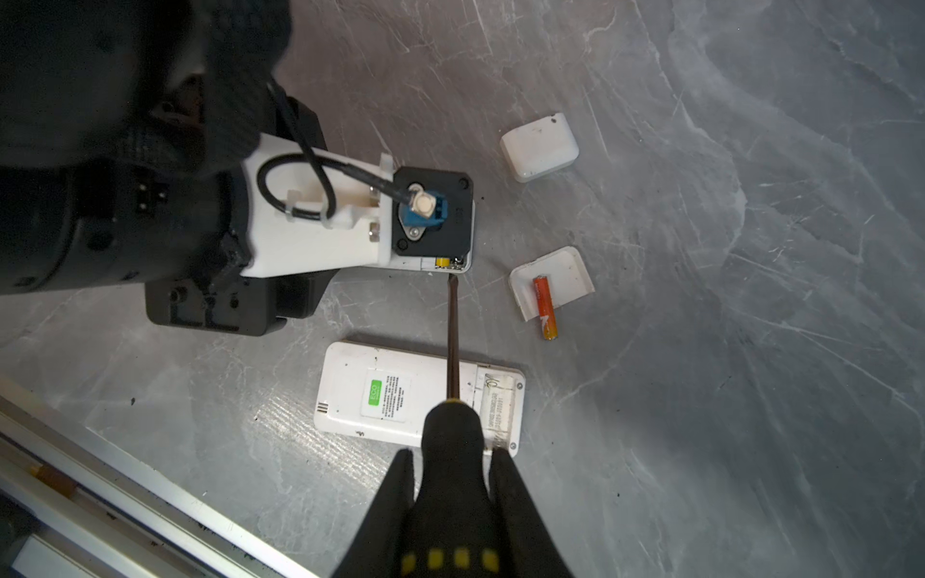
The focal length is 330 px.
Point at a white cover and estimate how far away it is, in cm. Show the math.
Pixel: (555, 272)
Opposite edges: (515, 297), (585, 266)
Span in pixels = √((585 − 515)² + (297 − 266)²) = 77 px
Real span ≈ 5.8 cm
Distance = focal length × real span / span in pixels = 330 × 5.8 / 77 = 24.9 cm
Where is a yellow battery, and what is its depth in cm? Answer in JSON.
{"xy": [441, 261], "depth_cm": 13.4}
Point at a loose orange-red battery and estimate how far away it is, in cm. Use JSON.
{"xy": [544, 308], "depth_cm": 23.1}
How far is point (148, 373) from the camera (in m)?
0.228
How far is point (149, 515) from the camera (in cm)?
22.7
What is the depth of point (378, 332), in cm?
23.6
